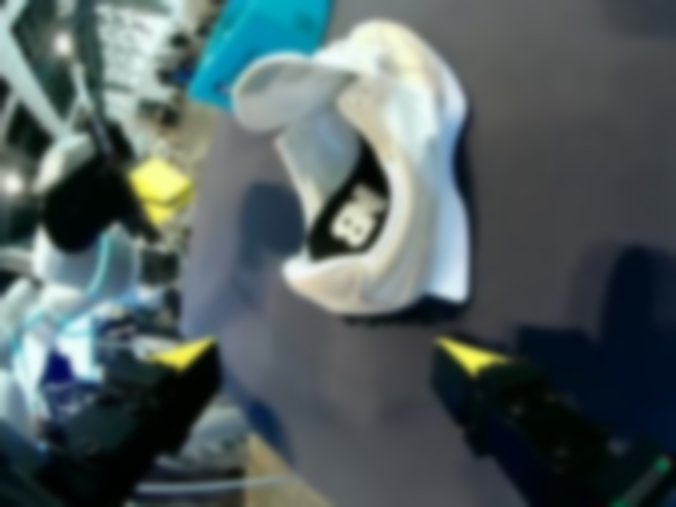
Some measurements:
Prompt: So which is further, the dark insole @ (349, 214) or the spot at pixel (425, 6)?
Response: the spot at pixel (425, 6)

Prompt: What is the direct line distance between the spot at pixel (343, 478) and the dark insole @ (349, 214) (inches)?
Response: 11.3in

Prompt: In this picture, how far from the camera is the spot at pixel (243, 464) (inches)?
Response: 78.9in

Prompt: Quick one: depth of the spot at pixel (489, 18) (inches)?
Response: 7.3in

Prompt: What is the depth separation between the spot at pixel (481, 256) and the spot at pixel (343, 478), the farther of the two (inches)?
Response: 2.5in

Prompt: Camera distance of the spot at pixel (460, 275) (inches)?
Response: 7.6in

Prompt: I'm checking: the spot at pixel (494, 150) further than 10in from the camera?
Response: no

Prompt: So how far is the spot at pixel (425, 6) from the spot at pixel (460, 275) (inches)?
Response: 12.2in

